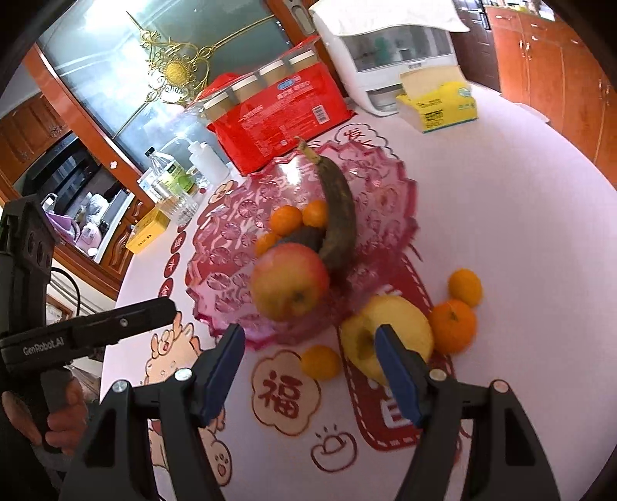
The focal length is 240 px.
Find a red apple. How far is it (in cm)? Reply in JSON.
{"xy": [290, 279], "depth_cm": 17.1}
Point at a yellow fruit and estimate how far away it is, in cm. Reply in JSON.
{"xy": [463, 284], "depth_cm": 16.8}
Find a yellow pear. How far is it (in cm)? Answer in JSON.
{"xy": [410, 324], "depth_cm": 14.6}
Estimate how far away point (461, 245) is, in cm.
21.3
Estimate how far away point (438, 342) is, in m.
0.154
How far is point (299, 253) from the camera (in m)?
0.181
